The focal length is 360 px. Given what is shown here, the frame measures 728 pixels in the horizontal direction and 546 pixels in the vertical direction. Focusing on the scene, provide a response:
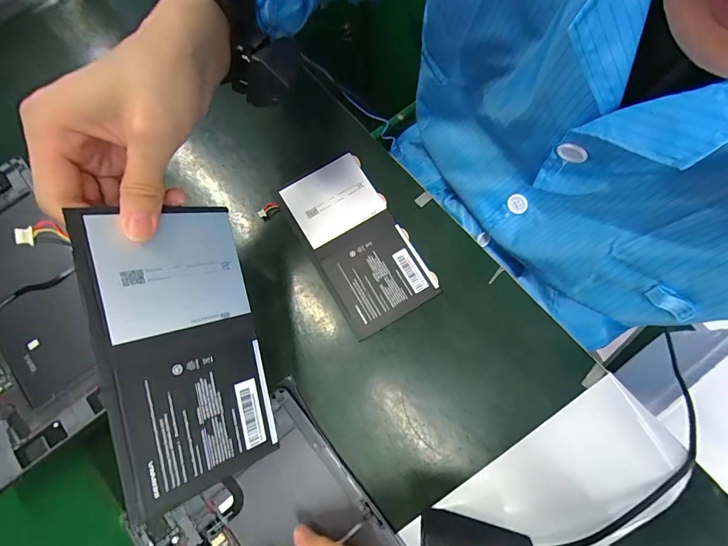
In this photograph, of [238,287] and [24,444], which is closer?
[238,287]

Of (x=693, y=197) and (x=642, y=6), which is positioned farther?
(x=693, y=197)

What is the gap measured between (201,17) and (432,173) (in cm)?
28.7

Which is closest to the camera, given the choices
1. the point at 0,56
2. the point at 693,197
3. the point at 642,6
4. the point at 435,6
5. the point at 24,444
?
the point at 642,6

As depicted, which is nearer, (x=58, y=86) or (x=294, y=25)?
(x=58, y=86)

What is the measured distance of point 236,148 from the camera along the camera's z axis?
0.37 meters

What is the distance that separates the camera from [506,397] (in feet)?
1.04

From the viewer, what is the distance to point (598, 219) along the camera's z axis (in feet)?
0.95

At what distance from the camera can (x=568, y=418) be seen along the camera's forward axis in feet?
1.01

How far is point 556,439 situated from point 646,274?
0.15 metres

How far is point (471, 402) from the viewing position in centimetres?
31.8

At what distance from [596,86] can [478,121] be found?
0.15m

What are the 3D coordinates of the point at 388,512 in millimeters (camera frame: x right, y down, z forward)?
(20, 194, 293)

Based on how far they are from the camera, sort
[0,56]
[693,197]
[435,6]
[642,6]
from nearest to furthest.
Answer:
[642,6] → [693,197] → [435,6] → [0,56]

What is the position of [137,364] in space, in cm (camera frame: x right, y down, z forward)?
(-12.6, 5.1, 20.1)

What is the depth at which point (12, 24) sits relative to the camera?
381 mm

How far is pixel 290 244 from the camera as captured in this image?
0.35 metres

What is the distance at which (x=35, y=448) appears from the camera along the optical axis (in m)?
0.29

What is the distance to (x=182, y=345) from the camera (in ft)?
0.72

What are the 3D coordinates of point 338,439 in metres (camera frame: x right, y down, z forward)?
(-0.022, 0.142, 0.309)

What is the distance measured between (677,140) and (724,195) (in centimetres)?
7.5

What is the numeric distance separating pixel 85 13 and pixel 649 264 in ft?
2.07

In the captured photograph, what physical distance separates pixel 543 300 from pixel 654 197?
0.18 m
